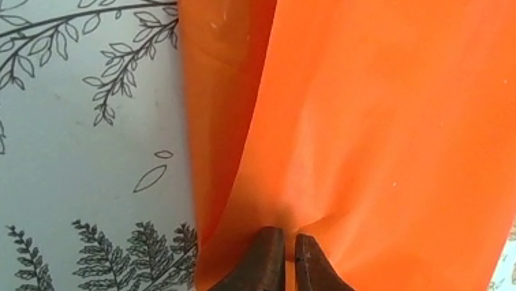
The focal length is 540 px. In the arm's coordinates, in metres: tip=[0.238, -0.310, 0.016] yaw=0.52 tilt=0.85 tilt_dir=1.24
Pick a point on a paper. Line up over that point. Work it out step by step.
Paper: at (425, 51)
Going straight down, the gripper lands at: (285, 240)
Error right in the picture ≈ 0.054 m
Error up in the picture ≈ 0.048 m
Picture right, in the arm's axes = (cos(yaw), sin(yaw)) = (cos(0.52), sin(0.52)) = (0.868, 0.497)
Picture up, in the arm's axes = (-sin(yaw), cos(yaw)) = (-0.497, 0.868)
Move = error right × picture right + error up × picture up = 0.054 × (0.868, 0.497) + 0.048 × (-0.497, 0.868) = (0.023, 0.069) m
Target = tip + move = (0.238, -0.310) + (0.023, 0.069) = (0.261, -0.241) m
Distance to move = √(0.023² + 0.069²) = 0.073 m
Already lined up (within 0.02 m)? 0.073 ≥ 0.02, so no
